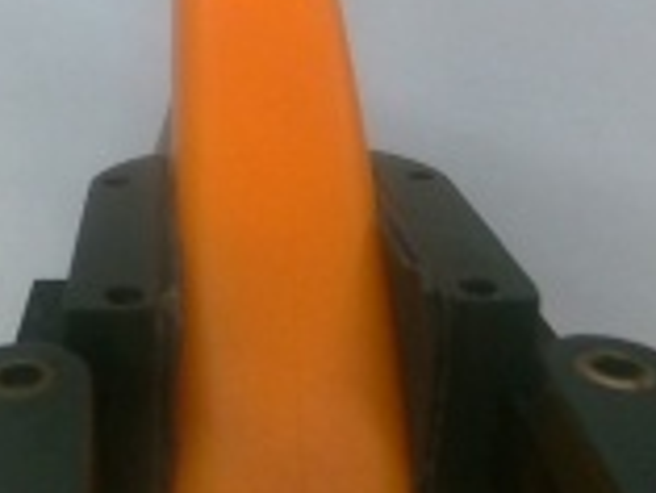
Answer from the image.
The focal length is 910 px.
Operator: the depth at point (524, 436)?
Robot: ~3in
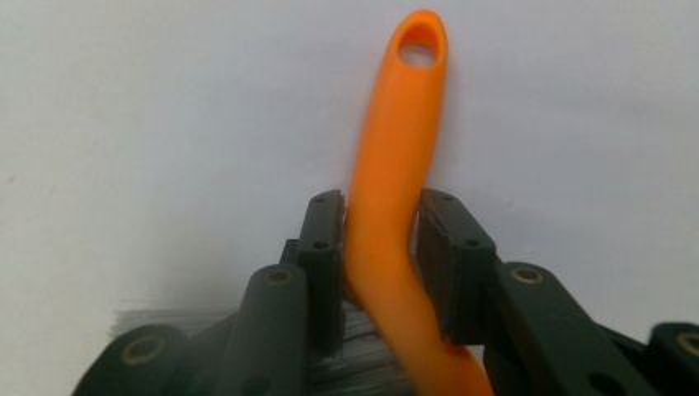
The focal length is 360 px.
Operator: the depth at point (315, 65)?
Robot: ~6in
